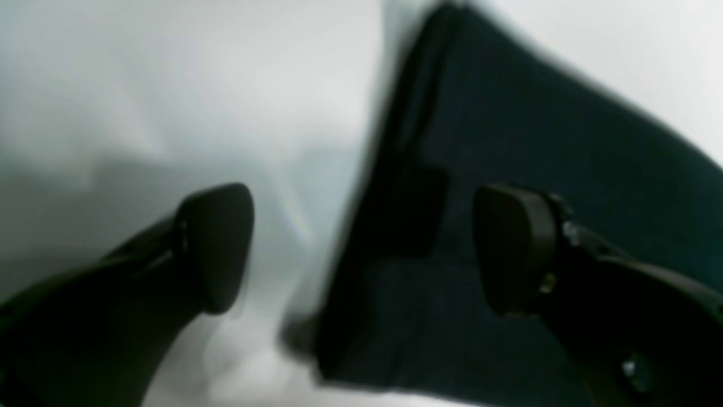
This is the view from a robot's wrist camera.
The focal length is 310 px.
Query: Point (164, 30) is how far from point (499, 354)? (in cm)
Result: Looks like 19.7 cm.
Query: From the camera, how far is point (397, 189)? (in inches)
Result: 5.6 in, roughly.
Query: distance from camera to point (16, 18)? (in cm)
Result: About 11.4 cm.
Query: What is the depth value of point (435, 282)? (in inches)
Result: 4.9 in, roughly.
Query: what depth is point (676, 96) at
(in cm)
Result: Looks like 19.6 cm.
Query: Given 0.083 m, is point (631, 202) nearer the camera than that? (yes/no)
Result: no
